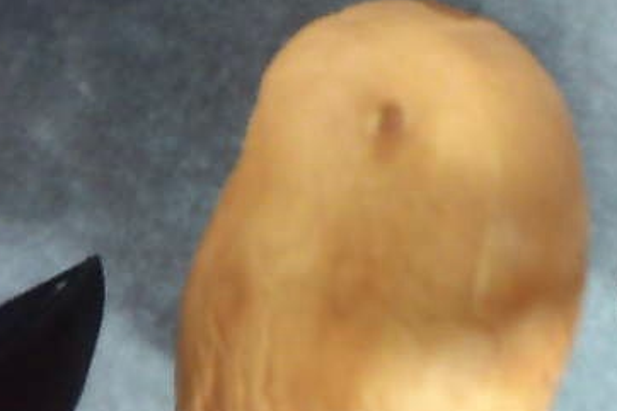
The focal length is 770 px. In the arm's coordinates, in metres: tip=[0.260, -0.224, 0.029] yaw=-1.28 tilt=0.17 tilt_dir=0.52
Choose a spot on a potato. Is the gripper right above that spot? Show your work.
Potato: pixel (389, 260)
Going straight down, the gripper lands at: (366, 280)
Error right in the picture ≈ 0.004 m
Error up in the picture ≈ 0.017 m
Picture right, in the arm's axes = (cos(yaw), sin(yaw)) = (cos(-1.28), sin(-1.28)) = (0.287, -0.958)
Picture up, in the arm's axes = (-sin(yaw), cos(yaw)) = (0.958, 0.287)
Move = error right × picture right + error up × picture up = 0.004 × (0.287, -0.958) + 0.017 × (0.958, 0.287) = (0.017, 0.001) m
Target = tip + move = (0.260, -0.224) + (0.017, 0.001) = (0.277, -0.223) m
Length of the move = √(0.017² + 0.001²) = 0.017 m
Lined up (within 0.02 m)? 0.017 < 0.02, so yes
